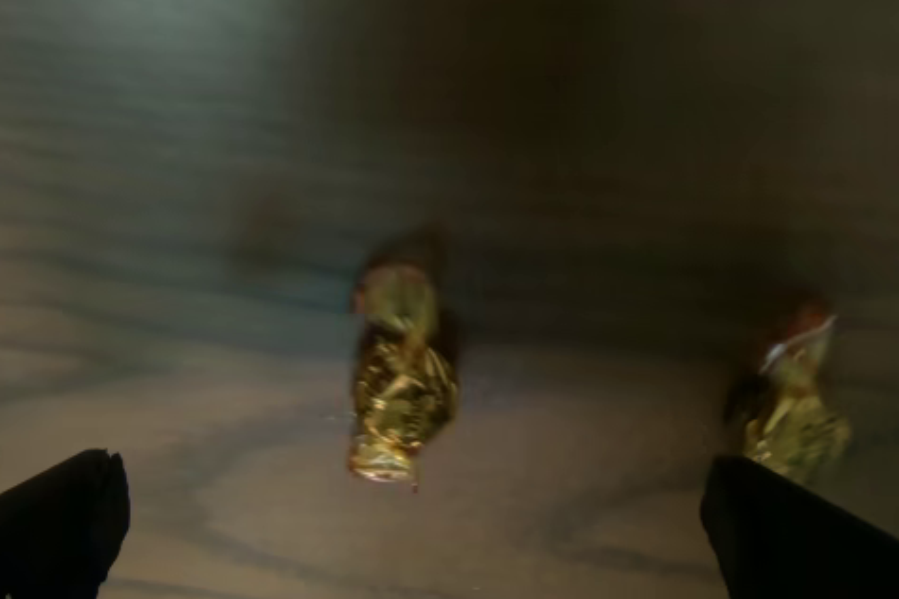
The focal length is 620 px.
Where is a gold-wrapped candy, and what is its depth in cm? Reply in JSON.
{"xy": [407, 384], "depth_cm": 12.9}
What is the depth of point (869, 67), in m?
0.111
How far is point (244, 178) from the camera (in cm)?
11.9
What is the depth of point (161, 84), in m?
0.111
